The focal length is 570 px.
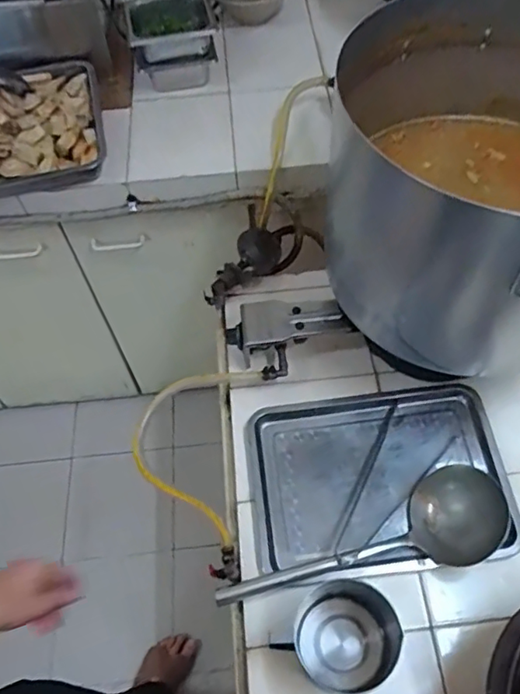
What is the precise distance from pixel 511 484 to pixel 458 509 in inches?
5.13

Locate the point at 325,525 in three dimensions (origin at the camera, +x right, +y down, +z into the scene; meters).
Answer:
(0.097, 0.263, 0.815)

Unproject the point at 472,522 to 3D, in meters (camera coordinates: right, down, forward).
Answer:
(0.289, 0.239, 0.745)

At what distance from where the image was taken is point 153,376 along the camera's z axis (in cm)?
160.5

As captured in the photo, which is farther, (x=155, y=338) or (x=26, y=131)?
(x=155, y=338)

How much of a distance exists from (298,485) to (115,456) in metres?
0.893

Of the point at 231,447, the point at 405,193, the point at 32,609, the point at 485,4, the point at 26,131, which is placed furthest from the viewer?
the point at 26,131

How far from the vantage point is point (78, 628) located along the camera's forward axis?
4.477 ft

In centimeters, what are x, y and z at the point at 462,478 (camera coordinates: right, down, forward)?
(28.9, 18.9, 78.9)

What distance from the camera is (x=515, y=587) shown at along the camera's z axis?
76.8cm

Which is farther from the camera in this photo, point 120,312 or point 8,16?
point 120,312

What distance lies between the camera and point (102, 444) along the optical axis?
163.5 centimetres

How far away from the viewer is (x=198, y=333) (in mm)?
1459

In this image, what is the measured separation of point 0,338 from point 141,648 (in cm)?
83.4

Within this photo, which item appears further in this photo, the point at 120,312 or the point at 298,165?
the point at 120,312

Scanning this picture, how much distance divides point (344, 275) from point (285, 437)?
0.270 metres

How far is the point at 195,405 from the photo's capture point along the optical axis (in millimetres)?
1555

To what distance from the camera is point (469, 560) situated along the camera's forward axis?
726 millimetres

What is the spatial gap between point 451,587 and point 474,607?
3.9cm

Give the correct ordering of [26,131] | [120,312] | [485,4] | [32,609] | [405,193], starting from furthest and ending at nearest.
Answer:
[120,312]
[26,131]
[485,4]
[405,193]
[32,609]

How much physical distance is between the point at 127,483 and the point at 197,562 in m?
0.300

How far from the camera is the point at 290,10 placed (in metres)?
1.228

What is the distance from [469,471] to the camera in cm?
79.5
